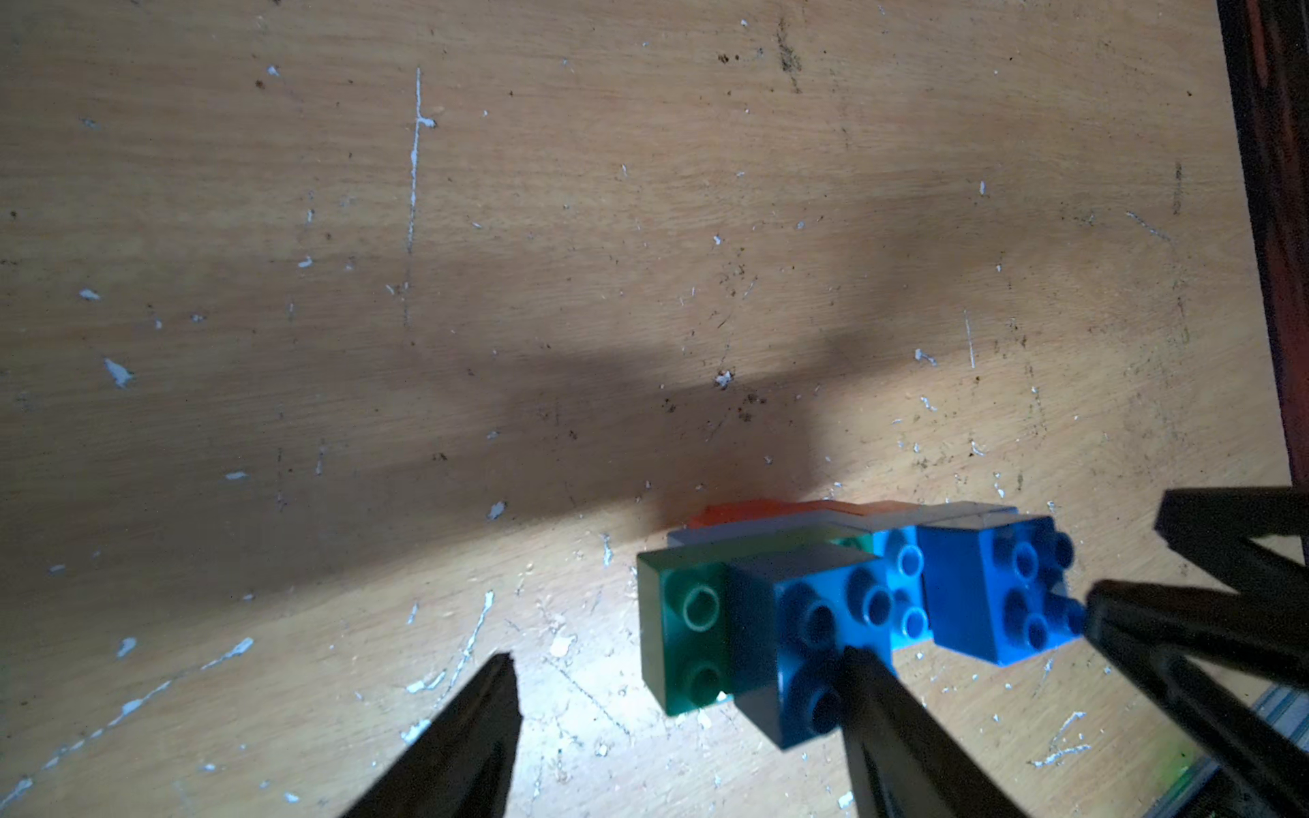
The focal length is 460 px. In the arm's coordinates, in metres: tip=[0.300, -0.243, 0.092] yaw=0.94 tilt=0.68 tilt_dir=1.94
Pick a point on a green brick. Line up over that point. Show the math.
Green brick: pixel (684, 631)
Spot straight below the gripper: (667, 672)
Error right in the picture: about 0.003 m
Error up in the picture: about 0.007 m
Picture right, in the arm's axes = (cos(yaw), sin(yaw)) = (cos(0.94), sin(0.94)) = (0.590, 0.808)
Picture up, in the arm's axes = (-sin(yaw), cos(yaw)) = (-0.808, 0.590)
Move = error right * picture right + error up * picture up = 0.003 * (0.590, 0.808) + 0.007 * (-0.808, 0.590) = (-0.004, 0.007) m
Goal = tip + move = (0.300, -0.243) + (-0.004, 0.007) = (0.296, -0.236) m
Distance to move = sqrt((-0.004)^2 + 0.007^2) = 0.008 m
Lined up before the move (within 0.02 m)? 0.008 < 0.02, so yes
